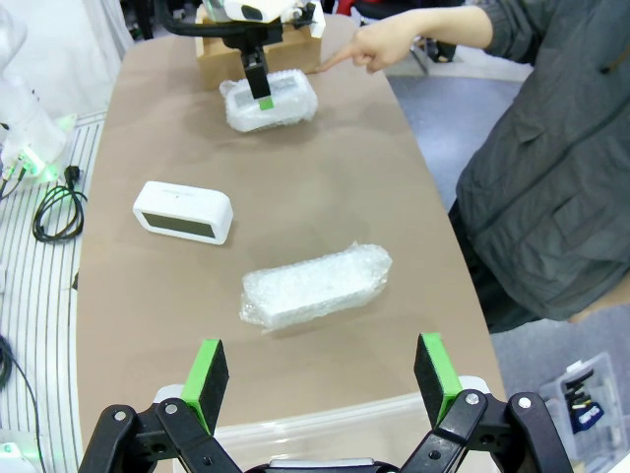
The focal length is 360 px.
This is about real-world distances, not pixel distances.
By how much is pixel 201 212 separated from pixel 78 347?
10.88 inches

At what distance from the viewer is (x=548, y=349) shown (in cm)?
135.2

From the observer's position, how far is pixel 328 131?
620 millimetres

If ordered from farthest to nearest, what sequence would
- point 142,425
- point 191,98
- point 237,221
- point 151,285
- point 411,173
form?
point 191,98 > point 411,173 > point 237,221 > point 151,285 > point 142,425

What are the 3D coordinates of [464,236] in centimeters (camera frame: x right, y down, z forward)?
(31.7, -1.3, 72.5)

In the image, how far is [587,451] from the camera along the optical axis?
3.553 ft

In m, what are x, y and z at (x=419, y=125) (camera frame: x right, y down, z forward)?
(0.576, -0.649, 1.861)

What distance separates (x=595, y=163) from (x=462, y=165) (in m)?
1.472

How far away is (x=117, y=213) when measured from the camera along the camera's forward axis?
53.0cm

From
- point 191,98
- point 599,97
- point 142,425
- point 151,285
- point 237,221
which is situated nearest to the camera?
point 142,425

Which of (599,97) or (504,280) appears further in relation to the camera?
(504,280)

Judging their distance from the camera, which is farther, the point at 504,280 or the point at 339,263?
the point at 504,280

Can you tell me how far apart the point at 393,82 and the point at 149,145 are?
5.943ft

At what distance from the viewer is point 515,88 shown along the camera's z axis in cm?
214.3

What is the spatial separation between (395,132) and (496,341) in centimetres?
115.6

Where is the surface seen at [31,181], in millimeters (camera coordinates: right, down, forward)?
(-718, -155, 697)

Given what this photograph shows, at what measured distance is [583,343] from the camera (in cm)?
136.3

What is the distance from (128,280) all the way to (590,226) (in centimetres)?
67.2

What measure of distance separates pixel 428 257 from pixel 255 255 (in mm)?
253

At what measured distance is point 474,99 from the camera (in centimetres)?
202.1

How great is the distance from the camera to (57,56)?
4.395ft

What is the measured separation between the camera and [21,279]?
0.604 m
